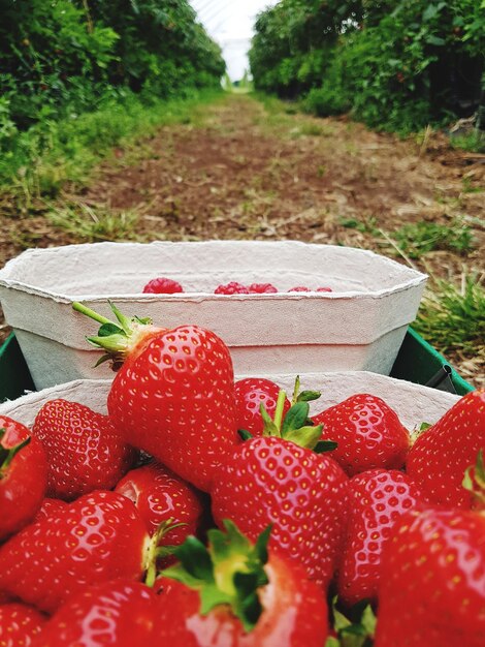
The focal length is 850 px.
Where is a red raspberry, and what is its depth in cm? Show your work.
Pixel: (162, 286)
Endpoints: (143, 287), (181, 286)
Apparent size = √((181 - 143)² + (287 - 286)²) = 38 px
Actual size ≈ 1.6 cm
Distance = focal length · actual size / apparent size = 850 · 1.6 / 38 = 35.8 cm
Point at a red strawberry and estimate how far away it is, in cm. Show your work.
Pixel: (172, 393)
Endpoints: (112, 306), (216, 469)
Apparent size = √((216 - 112)² + (469 - 306)²) = 193 px
Actual size ≈ 5.4 cm
Distance = focal length · actual size / apparent size = 850 · 5.4 / 193 = 23.8 cm
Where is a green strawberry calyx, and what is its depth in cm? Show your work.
Pixel: (225, 572)
Endpoints: (182, 544), (262, 608)
Apparent size = √((262 - 182)² + (608 - 544)²) = 102 px
Actual size ≈ 2.2 cm
Distance = focal length · actual size / apparent size = 850 · 2.2 / 102 = 18.3 cm
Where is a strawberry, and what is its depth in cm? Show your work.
Pixel: (287, 490)
Endpoints: (264, 411), (324, 587)
Apparent size = √((324 - 264)² + (587 - 411)²) = 186 px
Actual size ≈ 4.7 cm
Distance = focal length · actual size / apparent size = 850 · 4.7 / 186 = 21.5 cm
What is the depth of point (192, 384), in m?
0.234
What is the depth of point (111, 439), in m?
0.259
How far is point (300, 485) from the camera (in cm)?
21.4
